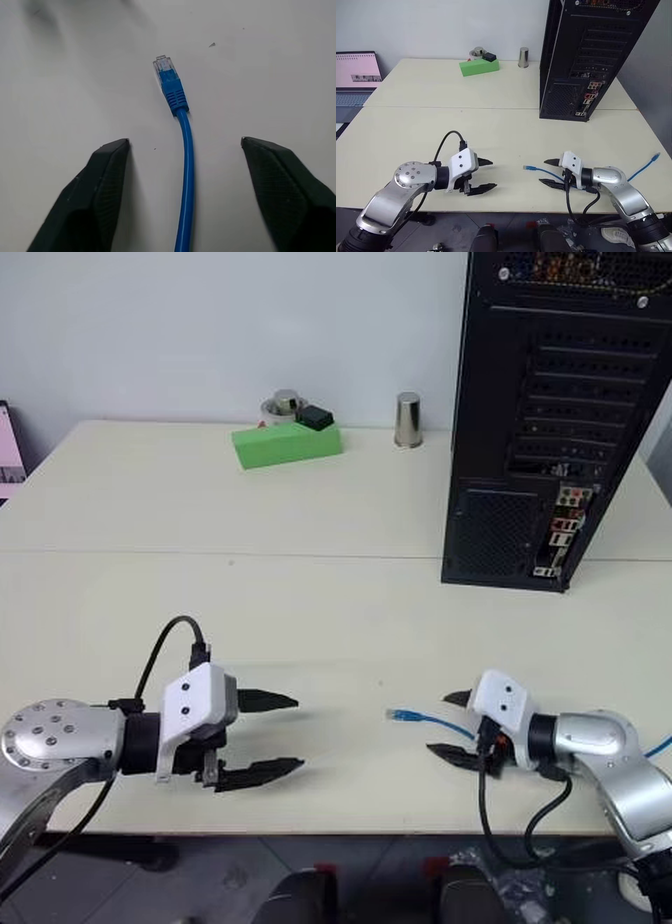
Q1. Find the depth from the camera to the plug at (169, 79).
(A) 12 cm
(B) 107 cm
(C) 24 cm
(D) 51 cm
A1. A

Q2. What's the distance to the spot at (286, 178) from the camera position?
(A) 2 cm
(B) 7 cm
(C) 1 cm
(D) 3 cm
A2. B

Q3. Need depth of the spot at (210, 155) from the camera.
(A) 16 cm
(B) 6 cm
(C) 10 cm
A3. C

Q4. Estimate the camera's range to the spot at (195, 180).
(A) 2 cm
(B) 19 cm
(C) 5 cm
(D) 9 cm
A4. D

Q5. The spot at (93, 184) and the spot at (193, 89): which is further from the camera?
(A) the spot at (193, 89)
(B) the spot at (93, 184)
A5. A

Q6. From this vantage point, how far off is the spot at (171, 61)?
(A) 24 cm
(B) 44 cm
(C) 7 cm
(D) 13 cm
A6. D

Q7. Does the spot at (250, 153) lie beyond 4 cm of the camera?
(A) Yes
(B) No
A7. A

